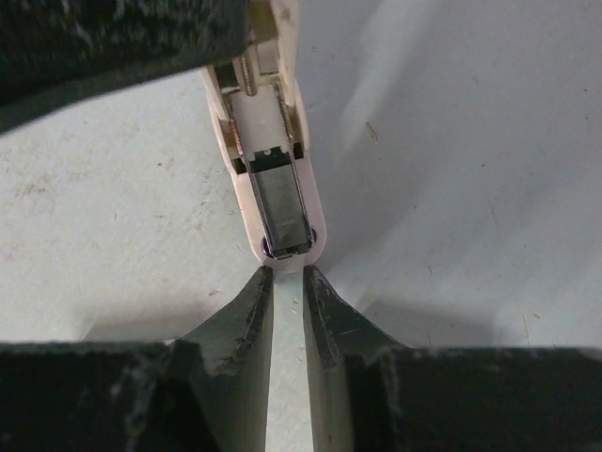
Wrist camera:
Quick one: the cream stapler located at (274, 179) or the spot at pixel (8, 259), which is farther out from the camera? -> The spot at pixel (8, 259).
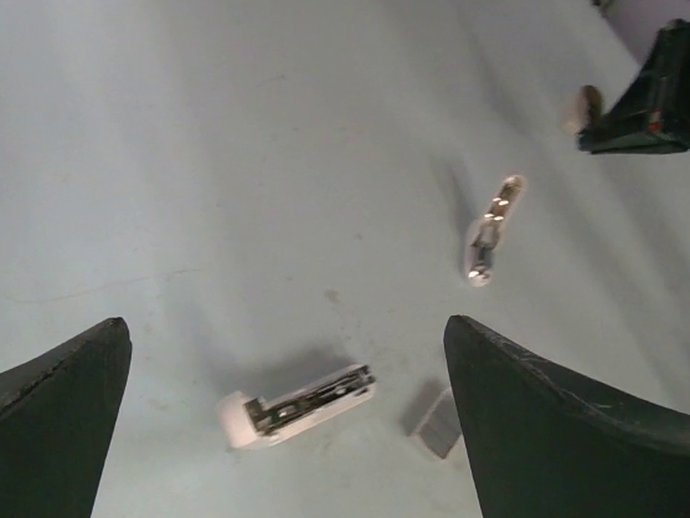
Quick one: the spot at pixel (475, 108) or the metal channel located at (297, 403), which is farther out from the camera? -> The spot at pixel (475, 108).
